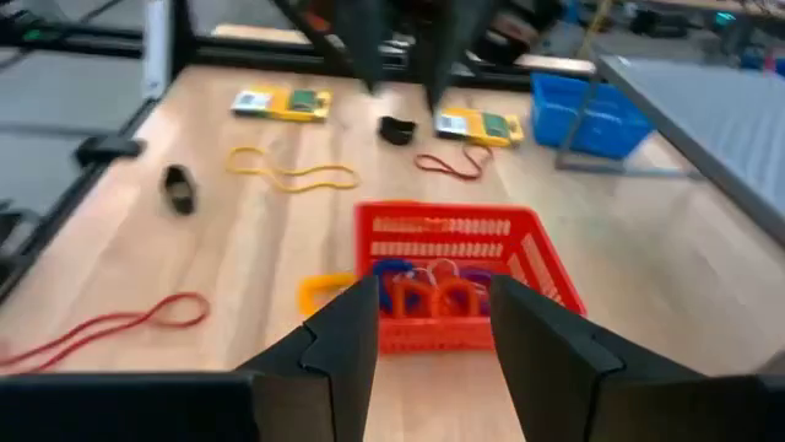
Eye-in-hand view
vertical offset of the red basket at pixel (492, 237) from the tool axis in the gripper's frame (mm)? You'd move 80 mm down.
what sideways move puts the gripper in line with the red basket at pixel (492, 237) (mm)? Roughly 75 mm right.
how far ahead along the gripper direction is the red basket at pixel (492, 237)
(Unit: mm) About 228 mm along the axis.
